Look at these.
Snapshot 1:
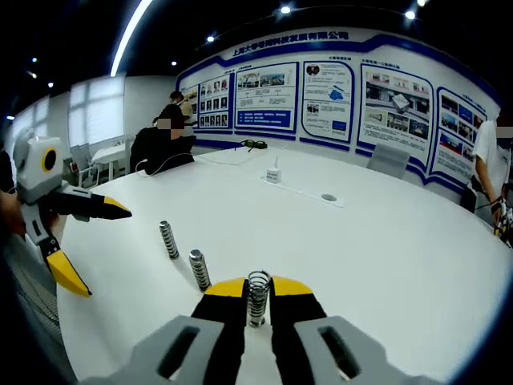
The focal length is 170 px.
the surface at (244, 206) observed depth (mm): 358
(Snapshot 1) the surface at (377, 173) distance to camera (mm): 730
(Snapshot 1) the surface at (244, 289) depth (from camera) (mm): 86
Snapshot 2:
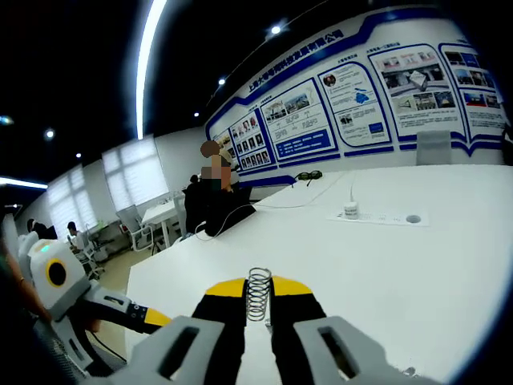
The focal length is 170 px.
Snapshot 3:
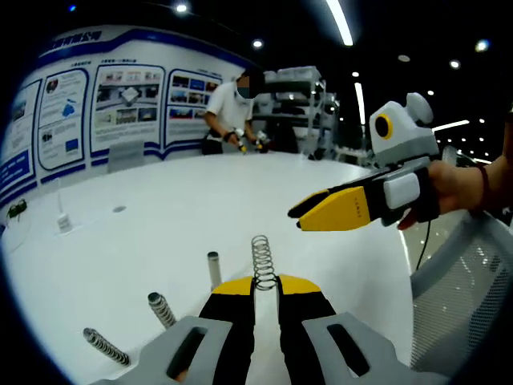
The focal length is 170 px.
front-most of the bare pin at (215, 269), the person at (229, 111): bare pin
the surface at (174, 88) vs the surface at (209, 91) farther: surface at (209, 91)
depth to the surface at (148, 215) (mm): 320
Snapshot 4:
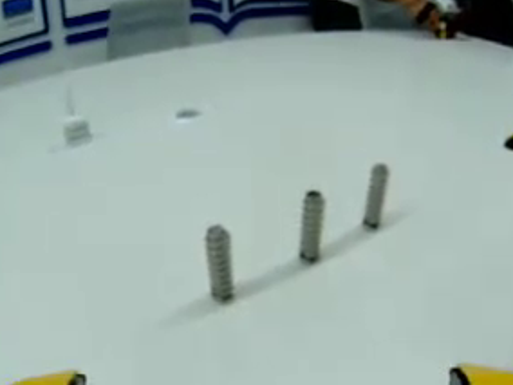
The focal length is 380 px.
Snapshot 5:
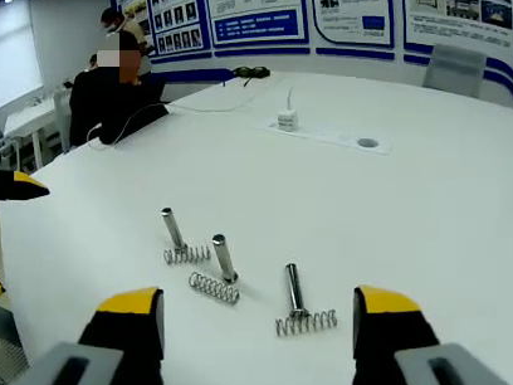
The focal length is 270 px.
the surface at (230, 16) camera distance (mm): 2309
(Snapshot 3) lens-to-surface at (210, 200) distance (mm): 426
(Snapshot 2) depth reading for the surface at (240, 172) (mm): 4039
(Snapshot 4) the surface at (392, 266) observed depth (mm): 280
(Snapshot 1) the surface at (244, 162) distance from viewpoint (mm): 711
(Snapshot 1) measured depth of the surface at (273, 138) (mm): 2446
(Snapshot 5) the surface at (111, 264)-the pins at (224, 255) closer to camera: pins at (224, 255)
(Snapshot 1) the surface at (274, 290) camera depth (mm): 84
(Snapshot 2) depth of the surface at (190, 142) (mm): 4427
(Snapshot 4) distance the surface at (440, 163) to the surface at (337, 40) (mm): 851
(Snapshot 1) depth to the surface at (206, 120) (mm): 3235
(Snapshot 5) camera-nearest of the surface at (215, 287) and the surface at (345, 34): surface at (215, 287)
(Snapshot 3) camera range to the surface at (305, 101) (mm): 3368
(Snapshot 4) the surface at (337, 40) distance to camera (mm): 1144
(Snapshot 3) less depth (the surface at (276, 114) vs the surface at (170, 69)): surface at (170, 69)
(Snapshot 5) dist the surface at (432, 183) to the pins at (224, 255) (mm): 319
